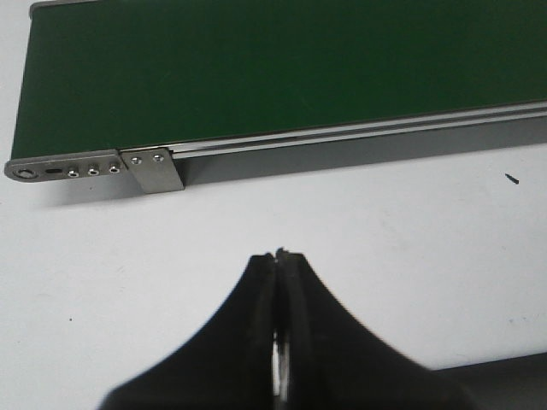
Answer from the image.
**What is the distance between the camera and the surface at (249, 289)?
[A] 9.0 cm
[B] 4.6 cm**
A

**Which lies at a shorter distance from the camera: the surface at (85, 87) or the surface at (261, 295)?
[A] the surface at (261, 295)
[B] the surface at (85, 87)**
A

**Checking: how far is the surface at (98, 332) from my camera right now?
[A] 14.7 cm
[B] 31.8 cm
[C] 6.8 cm**
B

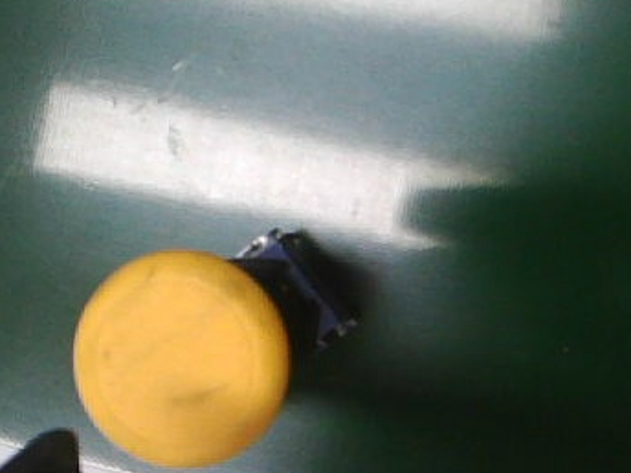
**What is the distance between the camera and the surface at (118, 424)?
[A] 54.0 cm
[B] 14.8 cm
[C] 28.3 cm
[D] 102.9 cm**
B

**Which lies at a shorter distance from the camera: the surface at (285, 360) or the surface at (52, 48)?
[A] the surface at (285, 360)
[B] the surface at (52, 48)**
A

**Checking: how far is the surface at (512, 54) from my camera right now?
[A] 42.5 cm
[B] 21.2 cm**
B

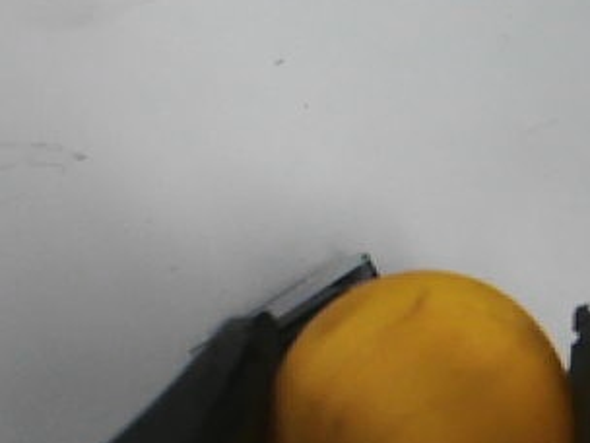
**What is the distance between the camera and the surface at (111, 24)?
[A] 38.9 cm
[B] 18.7 cm**
B

**Which lies at a shorter distance from the camera: the surface at (26, 216) or the surface at (534, 323)?
[A] the surface at (534, 323)
[B] the surface at (26, 216)**
A

**Checking: how far is the surface at (301, 424) from my camera right now?
[A] 10.5 cm
[B] 19.7 cm**
A

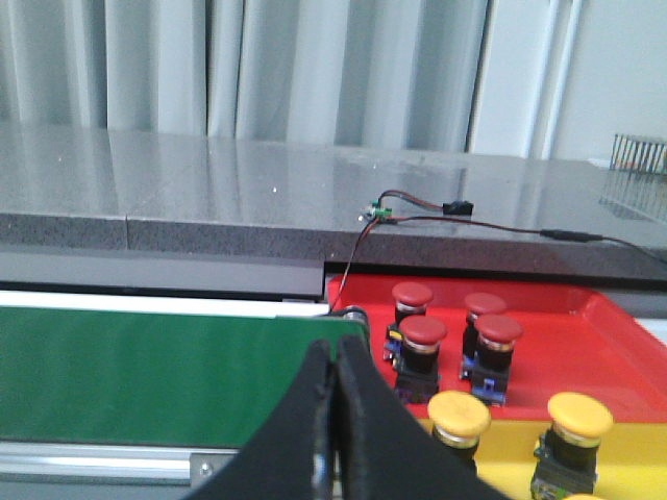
**What is the distance between the camera and the surface at (3, 360)?
[A] 35.4 cm
[B] 21.0 cm**
A

**Which lies at a shorter distance from the camera: the surface at (98, 420) or the surface at (117, 52)?
[A] the surface at (98, 420)
[B] the surface at (117, 52)**
A

**Checking: how far is the surface at (77, 268) from my camera right now?
[A] 170.0 cm
[B] 103.1 cm
[C] 62.6 cm**
C

